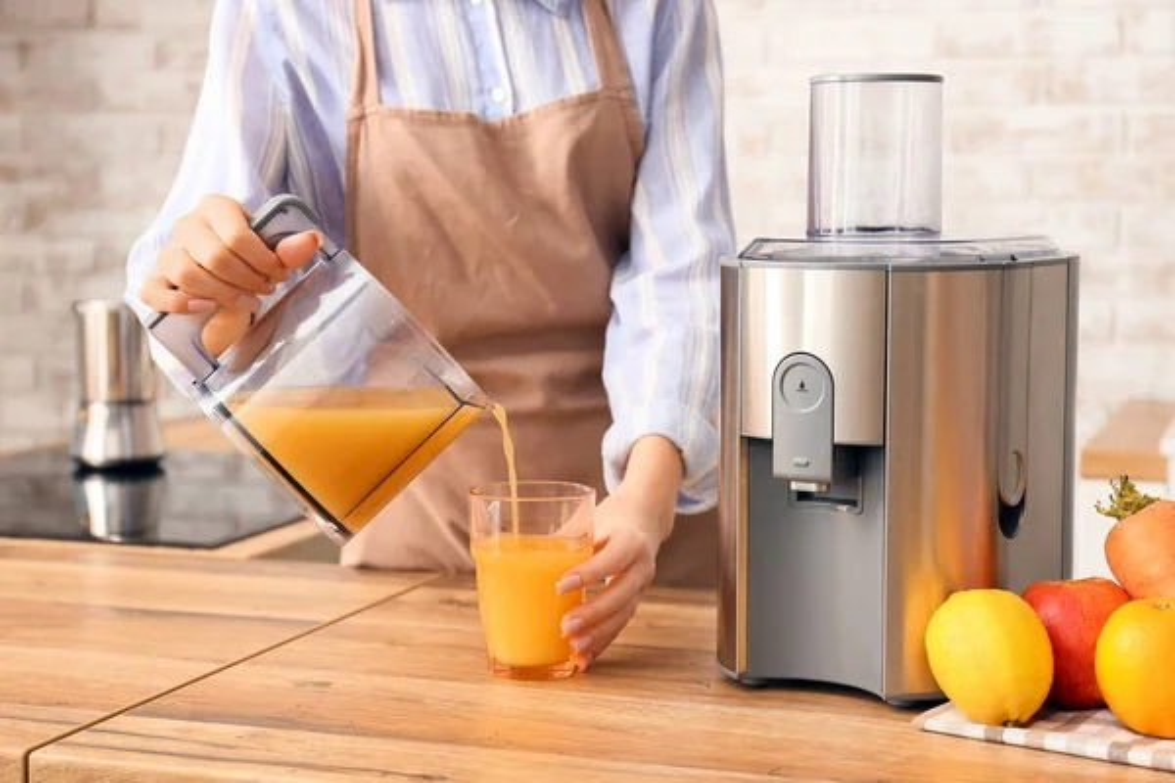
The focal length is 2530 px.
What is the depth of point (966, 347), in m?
1.533
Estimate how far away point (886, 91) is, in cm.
165.7
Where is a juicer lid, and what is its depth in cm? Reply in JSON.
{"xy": [901, 253], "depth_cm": 155.5}
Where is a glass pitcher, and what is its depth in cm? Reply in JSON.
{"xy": [328, 384], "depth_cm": 161.0}
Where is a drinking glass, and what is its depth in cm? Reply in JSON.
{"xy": [529, 572], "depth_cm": 159.7}
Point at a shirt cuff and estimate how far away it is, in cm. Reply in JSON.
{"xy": [680, 437], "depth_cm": 182.3}
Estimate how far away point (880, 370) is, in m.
1.528
